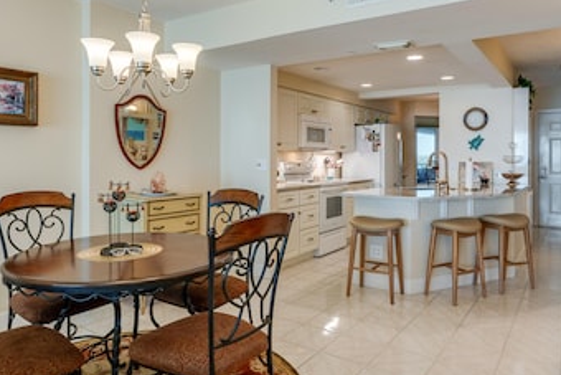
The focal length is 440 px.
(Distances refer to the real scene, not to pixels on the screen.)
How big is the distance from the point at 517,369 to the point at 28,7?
13.8 feet

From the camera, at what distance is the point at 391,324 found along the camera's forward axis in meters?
3.39

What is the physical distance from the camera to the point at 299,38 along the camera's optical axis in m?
3.60

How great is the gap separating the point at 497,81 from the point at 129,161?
4.78 metres

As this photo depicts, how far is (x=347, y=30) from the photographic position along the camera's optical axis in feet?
11.0

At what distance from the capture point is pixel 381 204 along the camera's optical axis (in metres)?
4.37

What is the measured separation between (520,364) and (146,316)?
274 centimetres

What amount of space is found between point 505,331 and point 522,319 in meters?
0.33

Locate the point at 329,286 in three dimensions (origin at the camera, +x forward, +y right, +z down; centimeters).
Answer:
(445, 49, 98)

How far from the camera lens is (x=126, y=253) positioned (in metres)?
2.24

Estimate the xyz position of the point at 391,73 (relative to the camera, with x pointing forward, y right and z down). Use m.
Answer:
(5.89, 1.52, -1.57)

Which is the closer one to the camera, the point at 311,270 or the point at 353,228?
the point at 353,228

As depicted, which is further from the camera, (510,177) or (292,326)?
(510,177)

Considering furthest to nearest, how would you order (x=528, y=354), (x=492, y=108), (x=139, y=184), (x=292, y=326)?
1. (x=492, y=108)
2. (x=139, y=184)
3. (x=292, y=326)
4. (x=528, y=354)

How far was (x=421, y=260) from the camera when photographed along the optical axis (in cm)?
422

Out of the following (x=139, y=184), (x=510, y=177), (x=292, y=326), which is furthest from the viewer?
(x=510, y=177)

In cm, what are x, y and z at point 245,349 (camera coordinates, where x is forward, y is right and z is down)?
(190, -15, 68)

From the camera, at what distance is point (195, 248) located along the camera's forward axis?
7.74 feet

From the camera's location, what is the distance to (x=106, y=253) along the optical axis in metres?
2.24

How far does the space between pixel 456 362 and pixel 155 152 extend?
3.04 metres

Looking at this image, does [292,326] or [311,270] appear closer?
[292,326]

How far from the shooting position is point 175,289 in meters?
2.63

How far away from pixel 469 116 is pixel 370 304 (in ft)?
13.3
